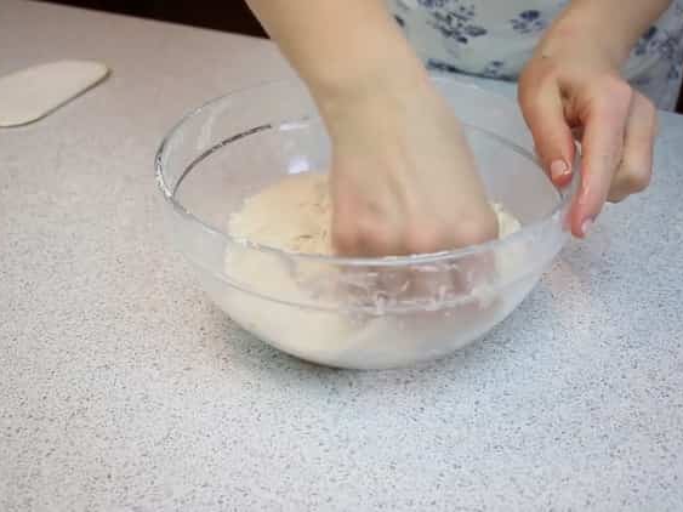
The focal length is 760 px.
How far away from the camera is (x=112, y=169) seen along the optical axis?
834 millimetres

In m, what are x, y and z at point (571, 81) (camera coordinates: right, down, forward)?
(0.19, -0.15, 0.64)

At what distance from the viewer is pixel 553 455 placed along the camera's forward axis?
0.49 metres

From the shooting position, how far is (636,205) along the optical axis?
760mm

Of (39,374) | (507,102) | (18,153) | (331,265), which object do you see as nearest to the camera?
(331,265)

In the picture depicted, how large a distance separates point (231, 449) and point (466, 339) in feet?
0.59

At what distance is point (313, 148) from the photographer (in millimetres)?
770

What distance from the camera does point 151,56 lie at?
108cm

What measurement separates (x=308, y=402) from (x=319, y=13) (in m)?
0.27

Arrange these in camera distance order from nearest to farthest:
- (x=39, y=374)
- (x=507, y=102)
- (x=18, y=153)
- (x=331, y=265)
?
(x=331, y=265) → (x=39, y=374) → (x=507, y=102) → (x=18, y=153)

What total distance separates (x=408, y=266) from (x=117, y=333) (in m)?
0.27

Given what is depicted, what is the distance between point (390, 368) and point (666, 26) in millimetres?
673

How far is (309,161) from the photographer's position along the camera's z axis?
770 millimetres

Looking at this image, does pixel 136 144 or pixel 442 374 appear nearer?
pixel 442 374

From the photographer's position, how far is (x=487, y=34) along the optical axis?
0.99 m

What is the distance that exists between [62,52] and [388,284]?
0.80m

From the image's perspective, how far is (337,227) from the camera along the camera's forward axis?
0.53 metres

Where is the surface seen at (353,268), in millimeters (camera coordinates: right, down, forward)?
(7, 8, 468)

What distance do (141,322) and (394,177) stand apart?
0.25m

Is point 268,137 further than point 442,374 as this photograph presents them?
Yes

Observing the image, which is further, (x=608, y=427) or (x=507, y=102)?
(x=507, y=102)

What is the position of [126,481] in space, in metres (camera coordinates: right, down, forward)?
(-0.14, 0.14, 0.48)

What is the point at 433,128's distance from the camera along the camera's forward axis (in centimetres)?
52
